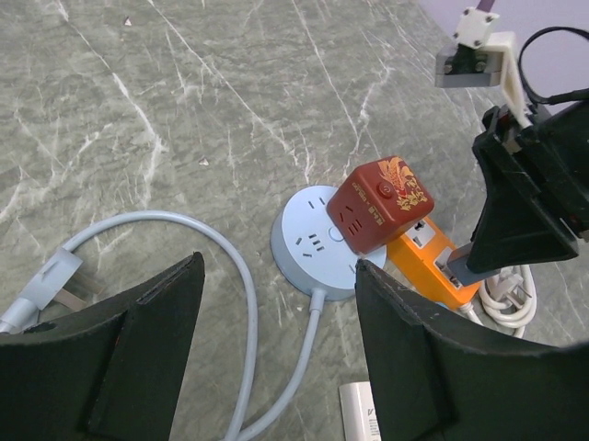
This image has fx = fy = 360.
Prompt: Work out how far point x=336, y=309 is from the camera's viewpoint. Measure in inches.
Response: 12.1 in

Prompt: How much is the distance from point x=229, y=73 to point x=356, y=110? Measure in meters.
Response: 0.165 m

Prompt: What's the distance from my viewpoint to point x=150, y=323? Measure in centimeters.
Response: 9.6 cm

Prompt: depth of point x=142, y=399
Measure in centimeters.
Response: 9.2 cm

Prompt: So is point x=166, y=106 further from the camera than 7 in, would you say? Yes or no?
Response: Yes

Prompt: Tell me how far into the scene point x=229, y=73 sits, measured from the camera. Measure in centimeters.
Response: 40.9 cm

